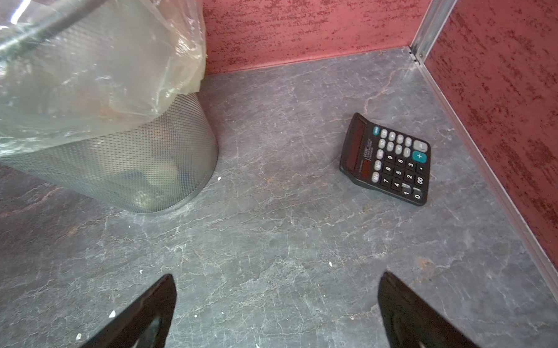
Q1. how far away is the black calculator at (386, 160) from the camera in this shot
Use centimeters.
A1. Roughly 35.0 cm.

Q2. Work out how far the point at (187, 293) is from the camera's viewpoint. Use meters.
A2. Roughly 0.309 m.

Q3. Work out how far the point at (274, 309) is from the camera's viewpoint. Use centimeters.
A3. Roughly 29.3 cm.

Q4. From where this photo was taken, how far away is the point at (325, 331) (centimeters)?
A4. Roughly 27.8 cm.

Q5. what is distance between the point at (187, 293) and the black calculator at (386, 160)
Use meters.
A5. Roughly 0.367 m.

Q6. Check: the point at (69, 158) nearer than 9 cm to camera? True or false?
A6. False.

